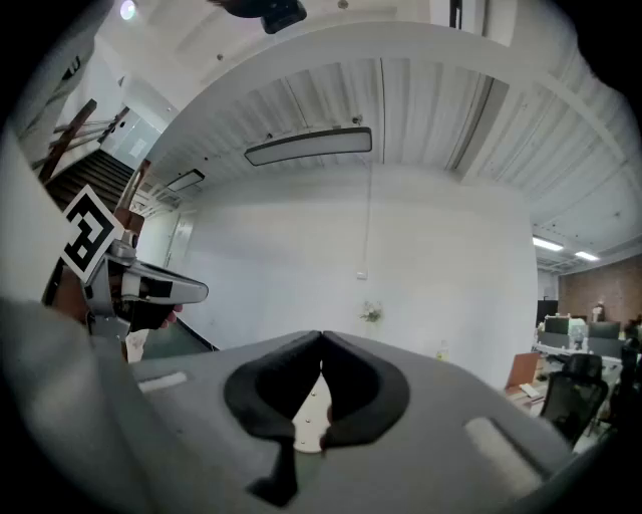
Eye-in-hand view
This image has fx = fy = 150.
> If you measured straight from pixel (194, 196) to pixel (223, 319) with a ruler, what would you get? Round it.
2.8 metres
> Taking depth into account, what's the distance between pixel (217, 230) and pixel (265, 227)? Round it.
1.0 metres
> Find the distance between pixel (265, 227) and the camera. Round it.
1.7 metres
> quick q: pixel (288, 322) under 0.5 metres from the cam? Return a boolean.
false
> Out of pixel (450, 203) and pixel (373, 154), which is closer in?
pixel (450, 203)
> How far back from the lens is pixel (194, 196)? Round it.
2.5 metres
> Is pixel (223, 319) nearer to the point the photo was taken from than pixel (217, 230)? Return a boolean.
true
